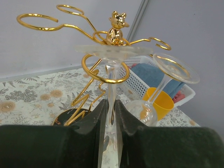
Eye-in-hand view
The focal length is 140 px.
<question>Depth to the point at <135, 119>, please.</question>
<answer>3.6 inches</answer>
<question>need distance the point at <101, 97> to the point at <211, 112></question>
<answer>20.5 inches</answer>
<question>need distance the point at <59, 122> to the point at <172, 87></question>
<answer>18.5 inches</answer>
